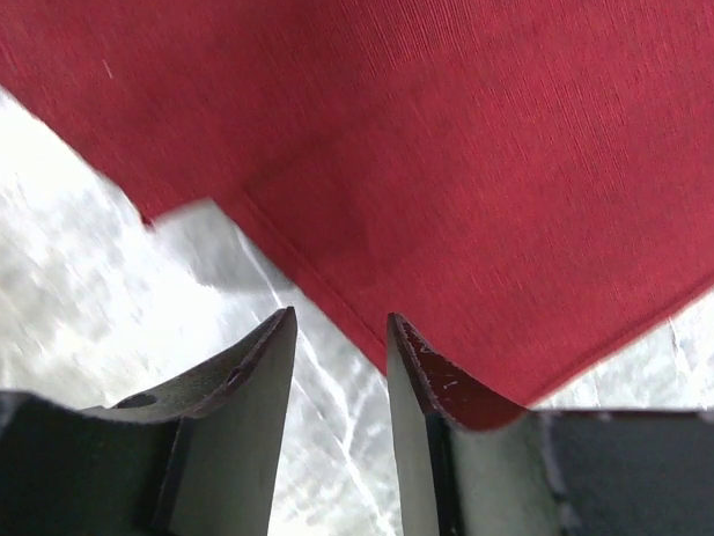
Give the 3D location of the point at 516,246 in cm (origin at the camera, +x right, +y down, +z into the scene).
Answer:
(6.3, -0.9, 17.9)

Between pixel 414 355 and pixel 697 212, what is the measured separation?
0.17 meters

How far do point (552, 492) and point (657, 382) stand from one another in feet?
0.89

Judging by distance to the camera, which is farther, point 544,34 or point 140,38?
point 544,34

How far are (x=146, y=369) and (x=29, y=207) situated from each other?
0.220ft

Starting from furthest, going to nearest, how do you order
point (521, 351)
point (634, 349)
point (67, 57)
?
point (634, 349), point (521, 351), point (67, 57)

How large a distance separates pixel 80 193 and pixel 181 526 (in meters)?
0.10

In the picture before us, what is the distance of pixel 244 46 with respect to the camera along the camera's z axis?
0.12m

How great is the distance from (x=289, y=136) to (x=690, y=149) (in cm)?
15.9

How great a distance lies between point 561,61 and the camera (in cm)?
14.8

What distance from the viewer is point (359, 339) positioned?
18.2cm

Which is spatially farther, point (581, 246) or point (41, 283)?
point (581, 246)

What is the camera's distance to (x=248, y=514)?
90 mm

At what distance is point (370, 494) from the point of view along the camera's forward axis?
0.23 m

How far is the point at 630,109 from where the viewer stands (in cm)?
16.3

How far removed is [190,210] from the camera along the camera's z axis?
141 millimetres

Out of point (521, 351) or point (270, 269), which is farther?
point (521, 351)

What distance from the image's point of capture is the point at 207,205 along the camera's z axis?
14.2 centimetres

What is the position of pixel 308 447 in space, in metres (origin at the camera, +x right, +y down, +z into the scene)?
(-0.022, 0.081, 0.204)

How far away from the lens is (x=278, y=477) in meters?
0.21

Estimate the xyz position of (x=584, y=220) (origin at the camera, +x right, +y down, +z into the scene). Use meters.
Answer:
(0.092, -0.019, 0.182)

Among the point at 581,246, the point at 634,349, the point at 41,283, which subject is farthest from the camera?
the point at 634,349
